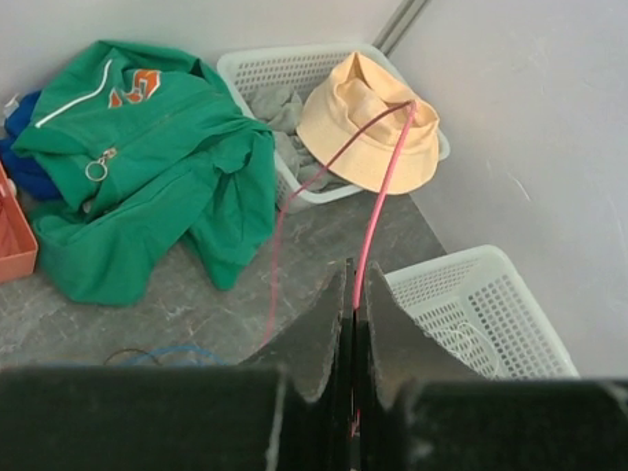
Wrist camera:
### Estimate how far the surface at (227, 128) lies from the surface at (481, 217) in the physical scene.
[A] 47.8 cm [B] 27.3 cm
A

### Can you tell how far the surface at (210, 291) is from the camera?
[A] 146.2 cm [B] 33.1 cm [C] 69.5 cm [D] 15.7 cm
C

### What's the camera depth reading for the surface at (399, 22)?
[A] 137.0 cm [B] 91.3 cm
B

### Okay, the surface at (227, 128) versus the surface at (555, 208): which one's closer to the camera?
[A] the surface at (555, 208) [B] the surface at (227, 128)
B

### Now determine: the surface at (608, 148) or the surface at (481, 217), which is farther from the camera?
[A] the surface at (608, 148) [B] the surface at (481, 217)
B

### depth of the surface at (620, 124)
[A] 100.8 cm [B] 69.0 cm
B

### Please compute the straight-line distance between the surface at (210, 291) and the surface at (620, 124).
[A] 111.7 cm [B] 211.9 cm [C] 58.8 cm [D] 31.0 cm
C

